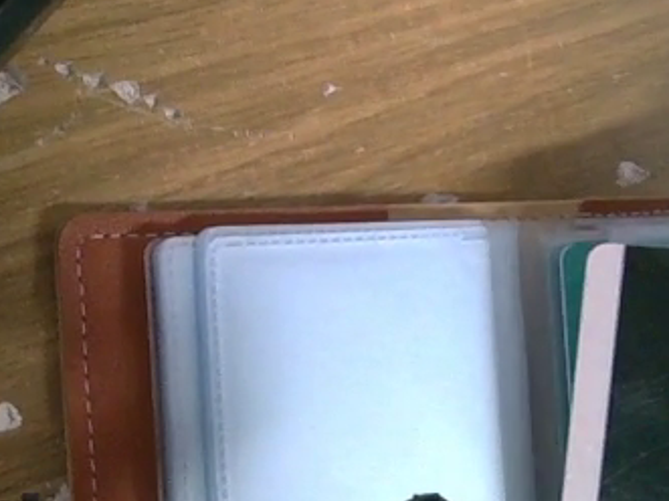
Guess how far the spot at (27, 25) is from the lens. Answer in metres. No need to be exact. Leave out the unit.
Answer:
0.09
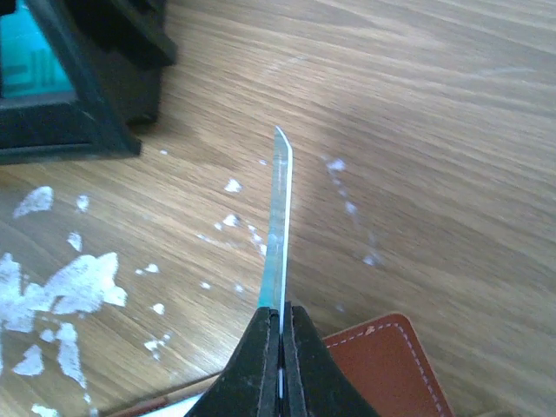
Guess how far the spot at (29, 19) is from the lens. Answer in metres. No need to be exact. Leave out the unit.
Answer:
0.18
